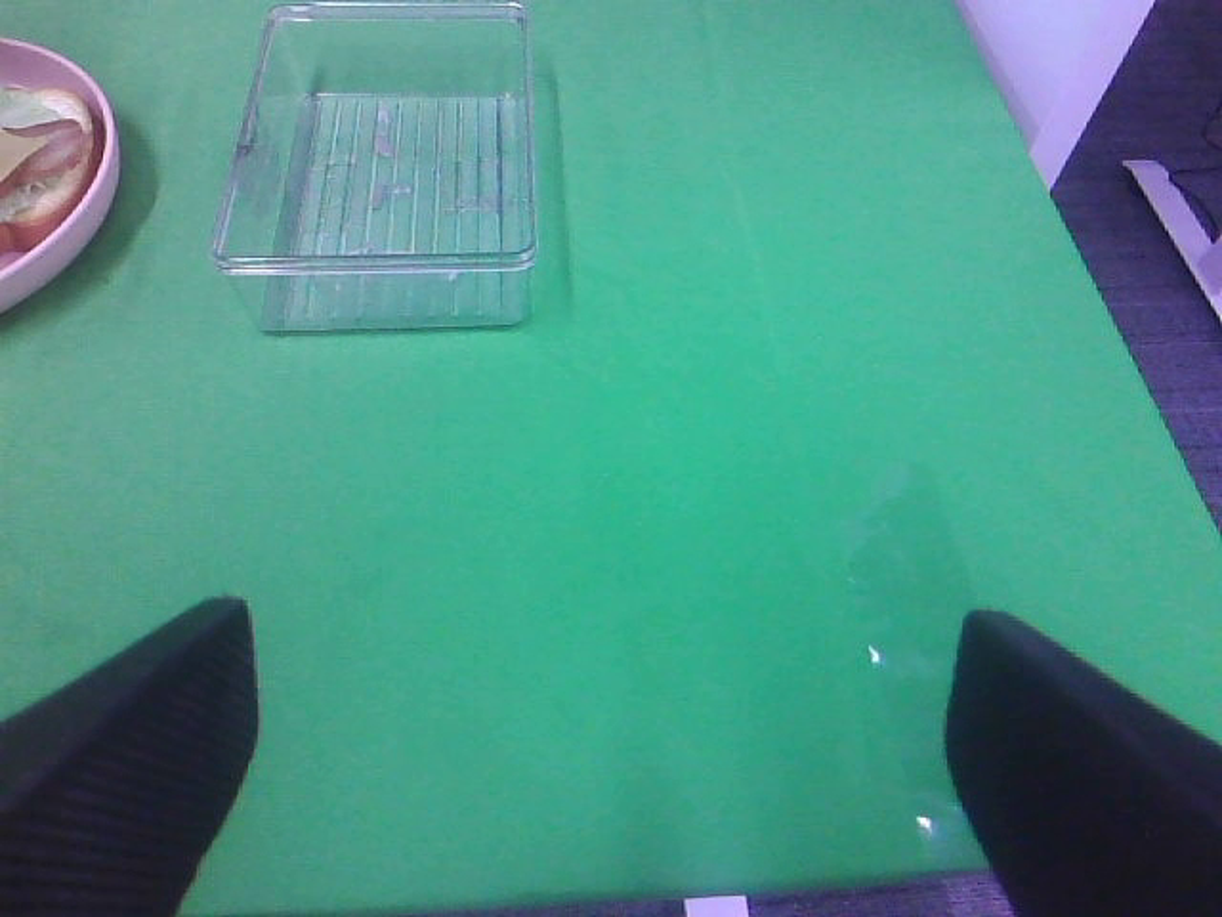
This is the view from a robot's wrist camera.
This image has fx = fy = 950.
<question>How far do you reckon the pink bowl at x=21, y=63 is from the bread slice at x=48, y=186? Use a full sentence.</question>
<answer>From the pink bowl at x=21, y=63 to the bread slice at x=48, y=186 it is 0.089 m.</answer>
